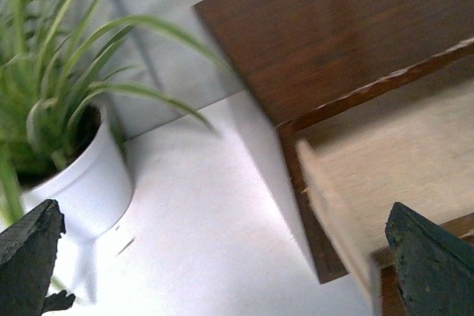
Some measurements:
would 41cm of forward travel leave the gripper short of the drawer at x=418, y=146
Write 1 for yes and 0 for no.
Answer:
0
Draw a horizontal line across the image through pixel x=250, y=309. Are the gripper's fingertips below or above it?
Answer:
above
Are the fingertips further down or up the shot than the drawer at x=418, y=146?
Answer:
down
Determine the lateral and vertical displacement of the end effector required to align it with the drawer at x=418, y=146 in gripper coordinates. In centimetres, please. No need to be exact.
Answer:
right 17cm, then down 8cm
